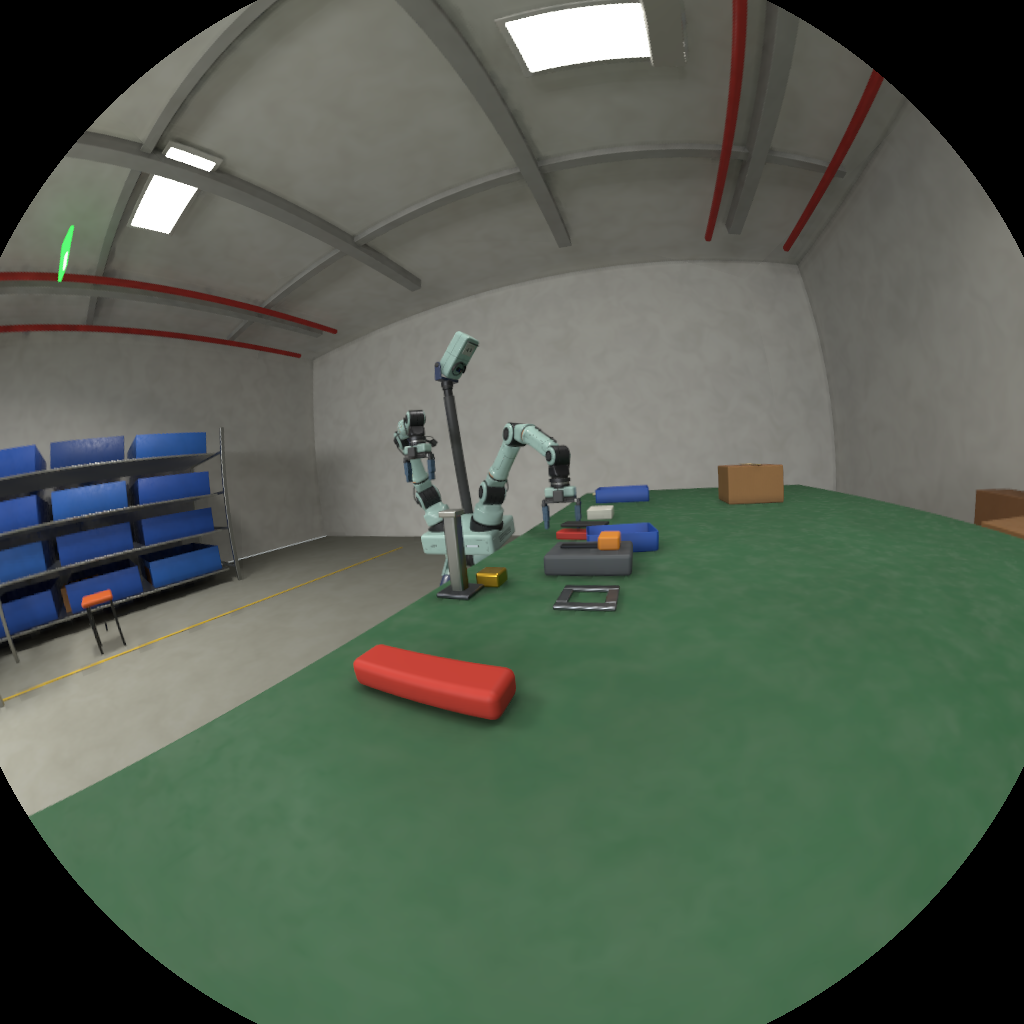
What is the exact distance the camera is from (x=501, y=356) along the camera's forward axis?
5.276 metres

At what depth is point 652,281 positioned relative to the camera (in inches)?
166.41

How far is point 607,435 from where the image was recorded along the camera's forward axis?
4899mm

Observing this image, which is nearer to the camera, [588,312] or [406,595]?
[406,595]

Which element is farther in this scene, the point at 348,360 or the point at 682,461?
the point at 348,360

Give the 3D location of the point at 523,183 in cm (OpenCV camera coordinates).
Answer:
(12.6, -358.8, 254.9)

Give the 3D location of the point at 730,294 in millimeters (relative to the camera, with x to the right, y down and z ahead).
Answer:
(3371, -3355, 3819)

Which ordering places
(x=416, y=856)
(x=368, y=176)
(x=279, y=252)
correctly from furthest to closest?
(x=279, y=252), (x=368, y=176), (x=416, y=856)

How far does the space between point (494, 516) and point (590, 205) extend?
161.84 inches

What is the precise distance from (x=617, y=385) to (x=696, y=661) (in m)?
5.044

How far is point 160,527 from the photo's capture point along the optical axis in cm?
273.7

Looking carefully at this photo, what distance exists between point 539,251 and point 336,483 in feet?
20.032

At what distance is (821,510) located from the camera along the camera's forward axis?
994 mm

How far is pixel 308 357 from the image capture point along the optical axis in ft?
21.686

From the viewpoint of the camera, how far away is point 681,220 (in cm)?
297.9

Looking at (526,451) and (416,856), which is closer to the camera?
(416,856)

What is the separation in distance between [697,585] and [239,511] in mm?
7322

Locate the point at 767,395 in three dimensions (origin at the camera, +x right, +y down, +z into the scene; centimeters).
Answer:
(377.9, -172.3, 391.9)

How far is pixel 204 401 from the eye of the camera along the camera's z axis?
14.292 ft

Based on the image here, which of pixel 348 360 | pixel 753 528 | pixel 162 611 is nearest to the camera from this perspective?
pixel 753 528

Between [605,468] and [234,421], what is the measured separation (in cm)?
691.4

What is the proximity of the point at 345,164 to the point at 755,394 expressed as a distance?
5858 millimetres

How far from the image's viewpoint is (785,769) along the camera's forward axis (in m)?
0.144
